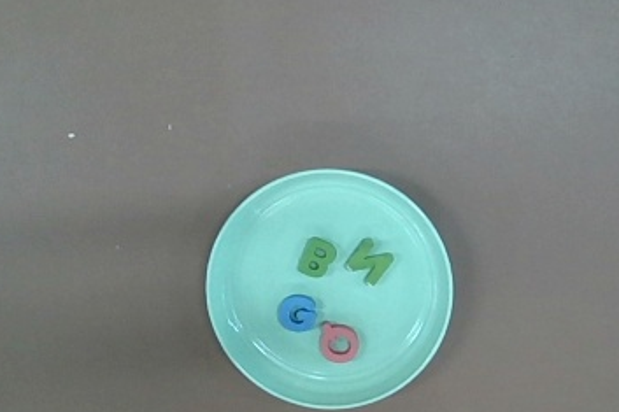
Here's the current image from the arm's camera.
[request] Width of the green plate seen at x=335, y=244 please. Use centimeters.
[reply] 19.6
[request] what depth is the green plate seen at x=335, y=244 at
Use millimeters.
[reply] 559
